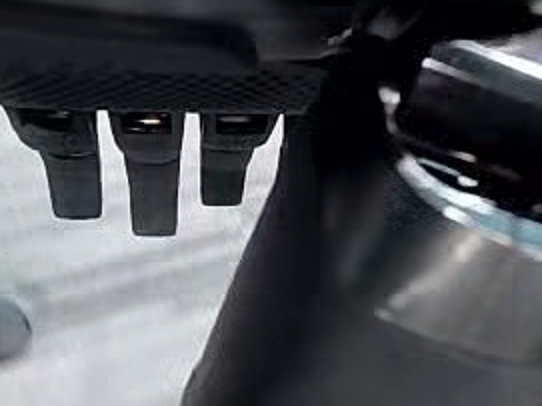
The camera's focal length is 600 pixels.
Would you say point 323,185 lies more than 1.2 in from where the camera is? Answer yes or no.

Yes.

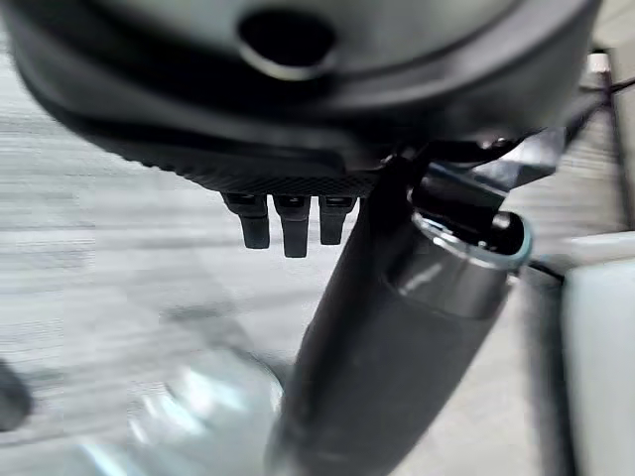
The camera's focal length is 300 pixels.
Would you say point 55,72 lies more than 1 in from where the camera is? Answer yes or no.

Yes.

